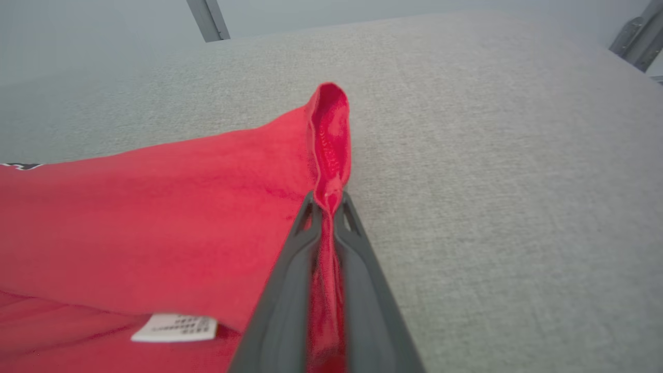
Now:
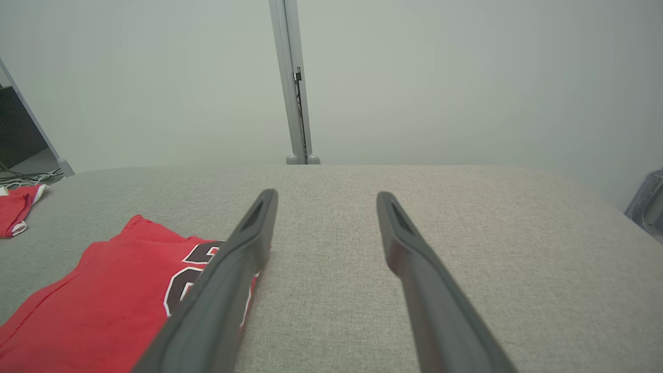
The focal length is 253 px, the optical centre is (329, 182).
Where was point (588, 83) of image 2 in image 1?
out of view
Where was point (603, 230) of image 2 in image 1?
[596, 68]
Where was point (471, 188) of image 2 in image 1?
[420, 35]
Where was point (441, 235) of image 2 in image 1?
[371, 99]
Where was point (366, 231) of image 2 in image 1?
[260, 110]
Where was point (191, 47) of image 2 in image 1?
out of view
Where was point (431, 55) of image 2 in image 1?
out of view
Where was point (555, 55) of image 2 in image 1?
out of view
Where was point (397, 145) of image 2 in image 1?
[336, 13]
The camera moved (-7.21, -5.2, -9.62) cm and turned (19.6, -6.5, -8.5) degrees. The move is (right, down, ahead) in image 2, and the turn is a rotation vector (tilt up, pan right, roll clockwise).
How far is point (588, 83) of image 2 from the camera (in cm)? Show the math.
Same point in image 1: out of view, so can't triangulate
Estimated depth ~ 57.9 cm
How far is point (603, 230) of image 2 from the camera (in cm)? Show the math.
Same point in image 1: (596, 68)
Lens distortion: too large to triangulate
Estimated depth ~ 28.7 cm
